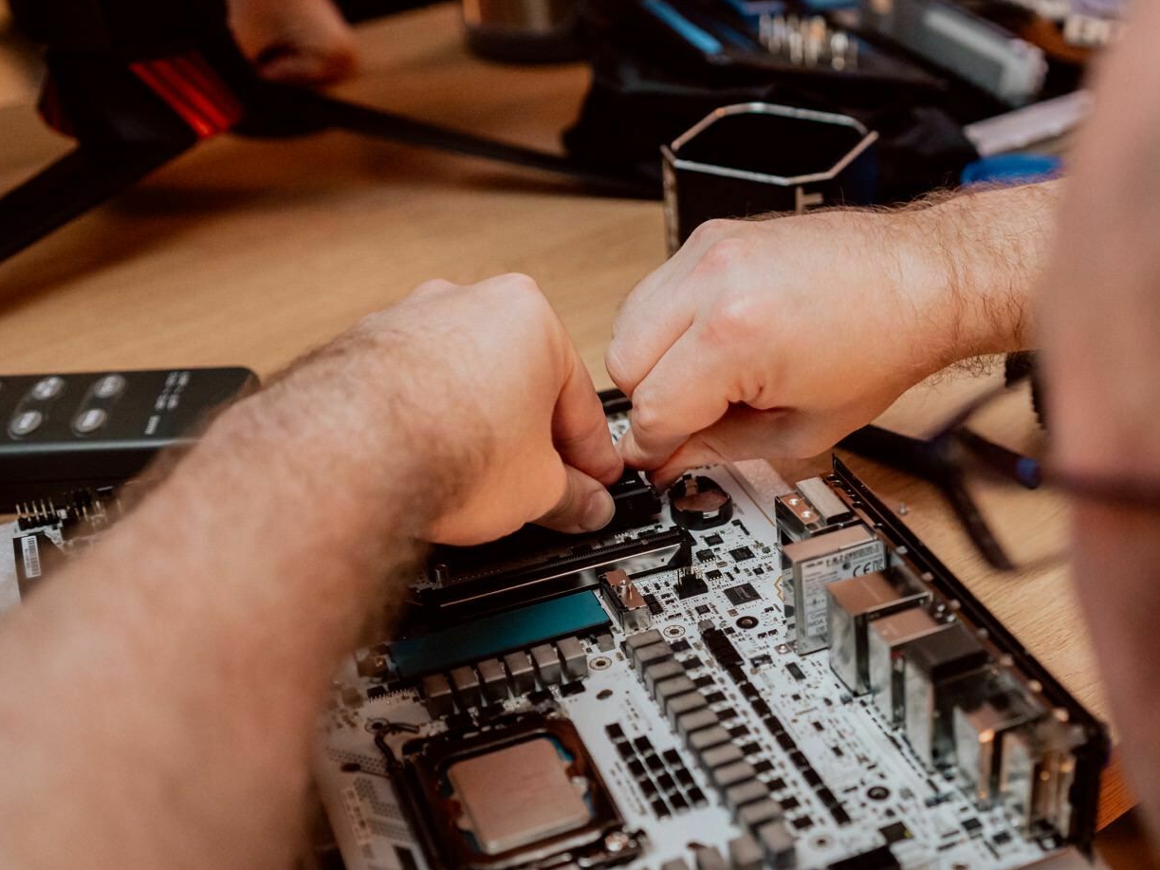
distance from camera to the motherboard?
1: 28.6 cm
2: 61.7 cm
Answer:
2: 61.7 cm
What's the depth of the spot at pixel (246,638) in this frame?
1: 58.6 cm
2: 127.3 cm
Answer:
1: 58.6 cm
Tell me the distance from the viewpoint to the spot at pixel (983,693).
1: 61.7 cm
2: 103.2 cm
Answer:
1: 61.7 cm
How long would a straight line from the spot at pixel (859,717) to the spot at pixel (983,693) be?
1: 4.5 cm
2: 8.6 cm
Answer:
1: 4.5 cm
Compute the depth of the spot at pixel (606,621) in camera coordinates.
1: 18.8 cm
2: 66.8 cm
3: 43.7 cm
4: 28.7 cm
Answer:
2: 66.8 cm
What's the camera's distance to the spot at pixel (859,717)?
1: 38.6 cm
2: 63.9 cm
3: 106.0 cm
Answer:
2: 63.9 cm
